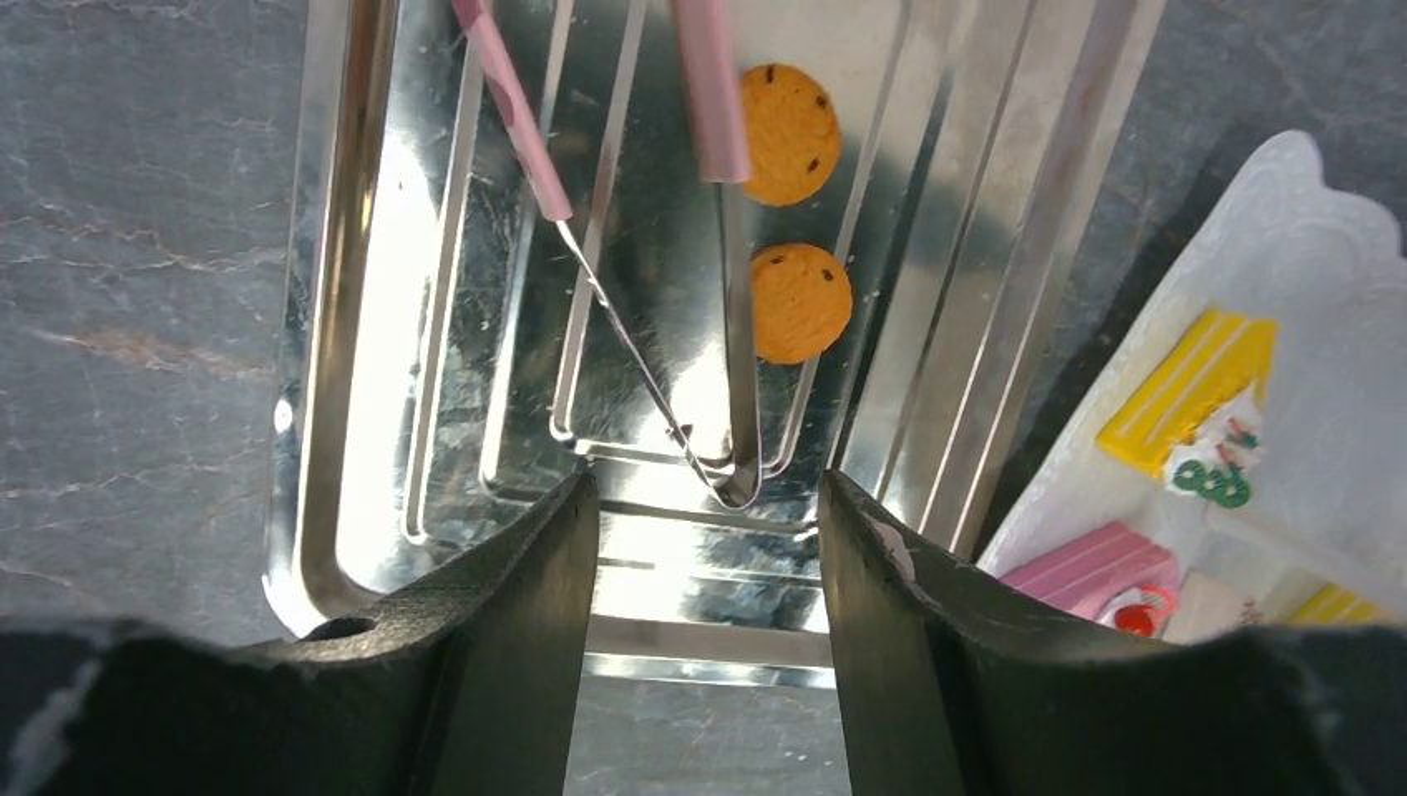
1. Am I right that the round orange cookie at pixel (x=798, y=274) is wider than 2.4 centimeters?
yep
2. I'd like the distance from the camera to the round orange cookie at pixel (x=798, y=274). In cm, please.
25.0
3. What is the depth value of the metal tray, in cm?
24.1
